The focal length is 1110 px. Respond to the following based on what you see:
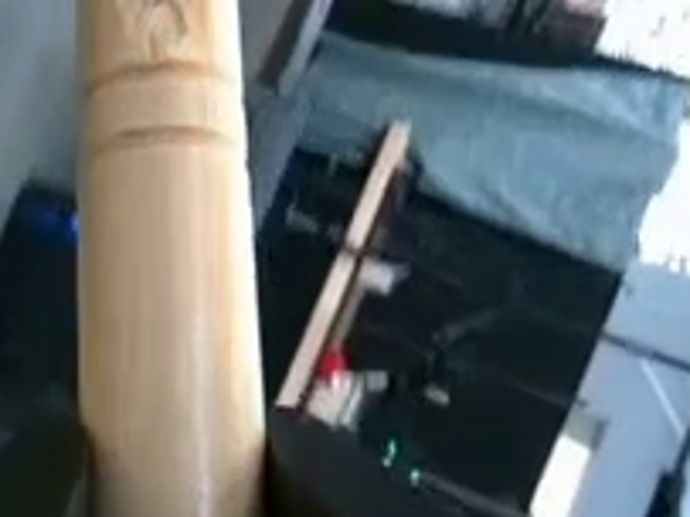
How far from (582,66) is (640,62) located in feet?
0.55

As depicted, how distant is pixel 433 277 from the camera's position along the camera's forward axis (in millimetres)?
3359

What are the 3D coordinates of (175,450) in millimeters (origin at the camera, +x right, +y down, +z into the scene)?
(-14, 16, 91)

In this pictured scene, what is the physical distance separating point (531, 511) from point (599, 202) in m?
0.98

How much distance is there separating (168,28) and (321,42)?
12.434ft

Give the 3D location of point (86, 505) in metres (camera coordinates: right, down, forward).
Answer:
(-0.021, 0.020, 0.087)

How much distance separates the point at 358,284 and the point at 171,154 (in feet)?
9.40

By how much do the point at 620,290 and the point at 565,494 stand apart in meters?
0.65

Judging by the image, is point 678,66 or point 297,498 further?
point 678,66

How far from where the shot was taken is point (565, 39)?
12.500 ft

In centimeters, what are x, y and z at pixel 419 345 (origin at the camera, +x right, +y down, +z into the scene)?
(19.3, 24.6, 326.5)

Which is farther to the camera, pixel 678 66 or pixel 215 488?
pixel 678 66

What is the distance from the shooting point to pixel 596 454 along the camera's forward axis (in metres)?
3.36

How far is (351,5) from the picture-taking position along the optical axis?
3.89m

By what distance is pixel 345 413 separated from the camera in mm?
3113

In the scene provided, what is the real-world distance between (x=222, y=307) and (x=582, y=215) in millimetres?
3549

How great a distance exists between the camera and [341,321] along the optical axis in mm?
2939

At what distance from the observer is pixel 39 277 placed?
272.3 cm

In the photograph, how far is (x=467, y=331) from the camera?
3314 millimetres

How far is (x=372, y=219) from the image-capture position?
2.93m
